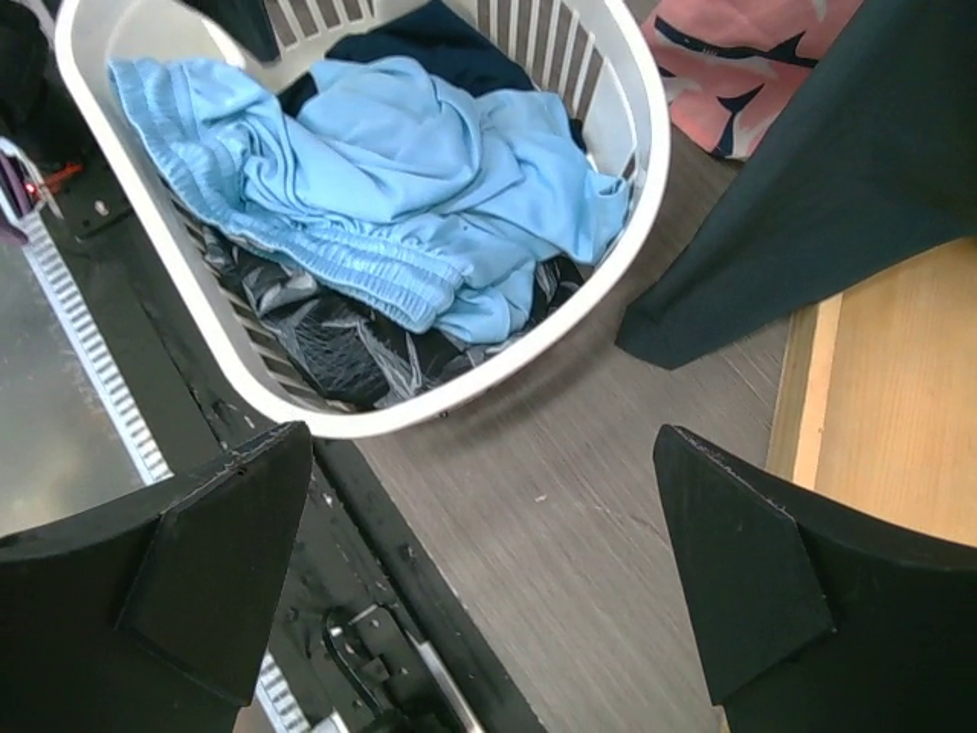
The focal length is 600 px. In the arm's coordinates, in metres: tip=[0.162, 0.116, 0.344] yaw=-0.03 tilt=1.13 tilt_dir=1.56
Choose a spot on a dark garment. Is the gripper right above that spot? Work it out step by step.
Dark garment: pixel (860, 182)
Going straight down, the gripper lands at: (503, 496)
Gap right in the image ≈ 0.211 m
Gap up in the image ≈ 0.171 m
Image right, in the arm's axes = (cos(yaw), sin(yaw)) = (cos(-0.03), sin(-0.03)) = (1.000, -0.030)
Image up, in the arm's axes = (-sin(yaw), cos(yaw)) = (0.030, 1.000)
Move = gap right × image right + gap up × image up = 0.211 × (1.000, -0.030) + 0.171 × (0.030, 1.000) = (0.216, 0.165) m
Goal = tip + move = (0.162, 0.116) + (0.216, 0.165) = (0.378, 0.281) m
Length of the move = √(0.216² + 0.165²) = 0.272 m
Lined up (within 0.02 m)? 0.272 ≥ 0.02, so no
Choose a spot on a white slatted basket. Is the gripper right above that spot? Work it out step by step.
White slatted basket: pixel (582, 49)
Going straight down, the gripper lands at: (503, 496)
Gap right in the image ≈ 0.059 m
Gap up in the image ≈ 0.309 m
Image right, in the arm's axes = (cos(yaw), sin(yaw)) = (cos(-0.03), sin(-0.03)) = (1.000, -0.030)
Image up, in the arm's axes = (-sin(yaw), cos(yaw)) = (0.030, 1.000)
Move = gap right × image right + gap up × image up = 0.059 × (1.000, -0.030) + 0.309 × (0.030, 1.000) = (0.068, 0.307) m
Goal = tip + move = (0.162, 0.116) + (0.068, 0.307) = (0.230, 0.423) m
Length of the move = √(0.068² + 0.307²) = 0.314 m
Lined up (within 0.02 m)? 0.314 ≥ 0.02, so no
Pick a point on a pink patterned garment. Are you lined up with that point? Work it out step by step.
Pink patterned garment: pixel (735, 57)
Going straight down, the gripper lands at: (503, 496)
Gap right in the image ≈ 0.174 m
Gap up in the image ≈ 0.314 m
Image right, in the arm's axes = (cos(yaw), sin(yaw)) = (cos(-0.03), sin(-0.03)) = (1.000, -0.030)
Image up, in the arm's axes = (-sin(yaw), cos(yaw)) = (0.030, 1.000)
Move = gap right × image right + gap up × image up = 0.174 × (1.000, -0.030) + 0.314 × (0.030, 1.000) = (0.183, 0.309) m
Goal = tip + move = (0.162, 0.116) + (0.183, 0.309) = (0.345, 0.425) m
Length of the move = √(0.183² + 0.309²) = 0.359 m
Lined up (within 0.02 m)? 0.359 ≥ 0.02, so no
